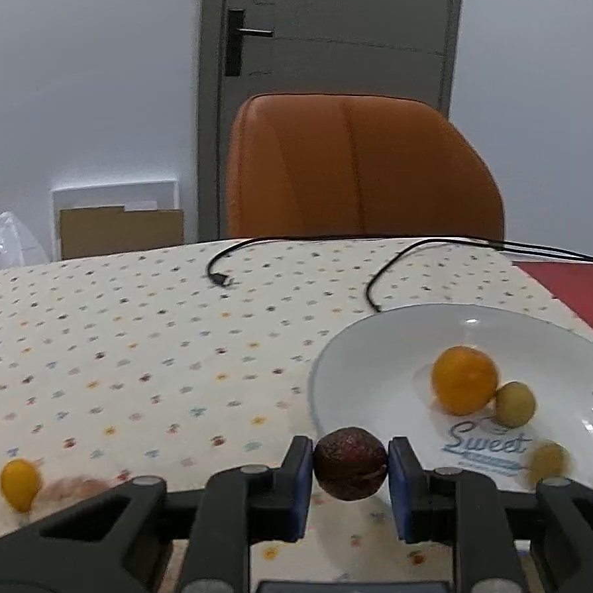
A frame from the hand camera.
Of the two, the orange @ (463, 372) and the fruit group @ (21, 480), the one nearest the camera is the fruit group.
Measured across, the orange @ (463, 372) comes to 4.0 centimeters.
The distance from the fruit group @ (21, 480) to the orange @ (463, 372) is 24.7 centimeters.
